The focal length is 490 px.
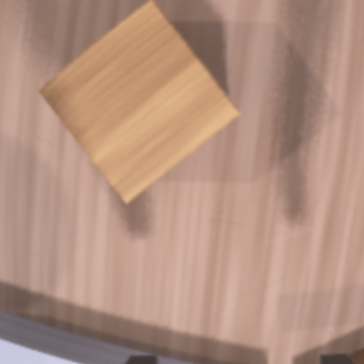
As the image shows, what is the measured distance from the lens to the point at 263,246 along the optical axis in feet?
0.59

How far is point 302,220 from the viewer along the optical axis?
0.18m

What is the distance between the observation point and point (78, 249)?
18.3 cm

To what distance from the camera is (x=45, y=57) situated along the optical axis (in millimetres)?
171
